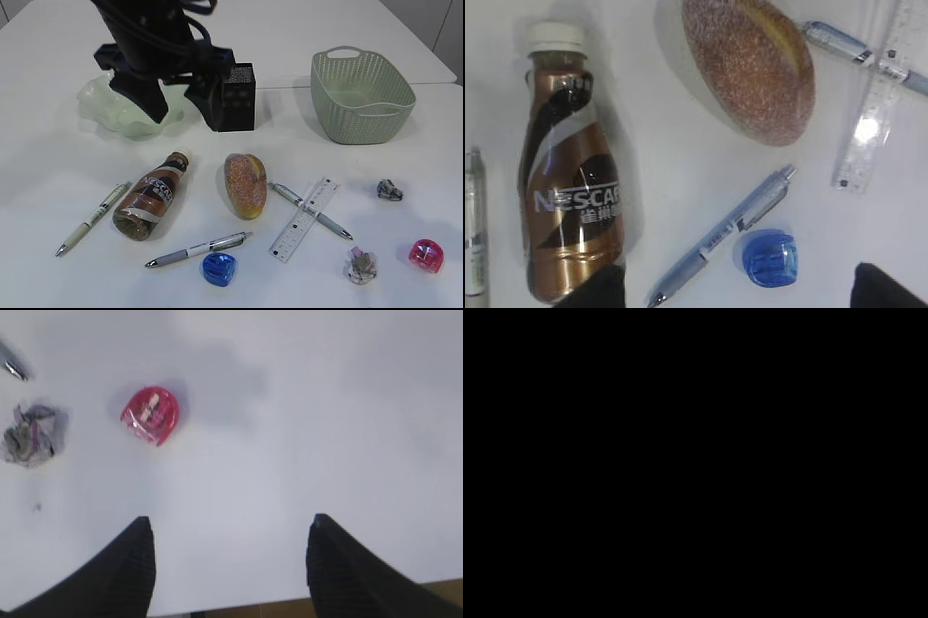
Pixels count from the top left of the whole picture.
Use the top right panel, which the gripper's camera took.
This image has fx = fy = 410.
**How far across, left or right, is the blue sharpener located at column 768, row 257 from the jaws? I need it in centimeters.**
right: 2cm

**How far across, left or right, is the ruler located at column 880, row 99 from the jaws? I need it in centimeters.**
right: 11cm

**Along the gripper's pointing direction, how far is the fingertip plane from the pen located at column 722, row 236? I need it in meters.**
about 0.16m

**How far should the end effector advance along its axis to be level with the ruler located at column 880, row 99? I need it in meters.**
about 0.20m

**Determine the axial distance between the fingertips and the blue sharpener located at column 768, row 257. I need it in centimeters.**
about 15cm

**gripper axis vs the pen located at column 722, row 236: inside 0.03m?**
no

